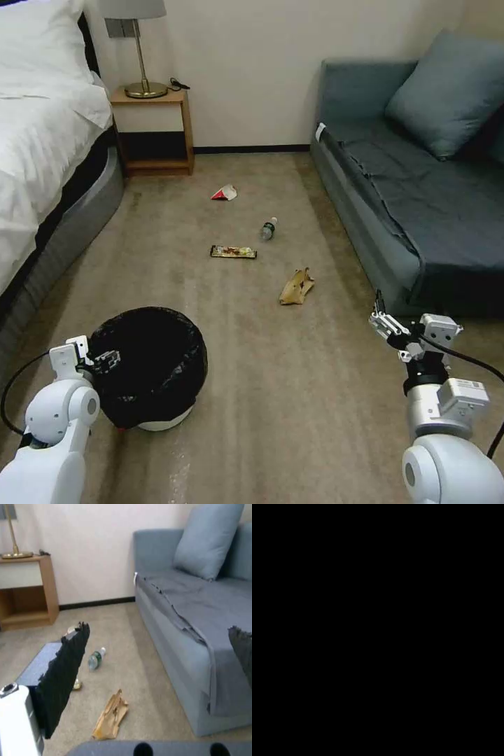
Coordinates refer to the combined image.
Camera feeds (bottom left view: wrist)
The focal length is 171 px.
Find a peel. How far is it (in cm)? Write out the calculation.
Location: (112, 715)
Endpoints: (102, 711), (121, 720)
Span in the image = √((121 - 102)² + (720 - 711)²) = 21 px
Real span ≈ 8.6 cm
Distance = focal length × real span / span in the image = 171 × 8.6 / 21 = 70.0 cm
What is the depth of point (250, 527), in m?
1.124
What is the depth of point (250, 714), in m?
0.644
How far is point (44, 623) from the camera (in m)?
1.509
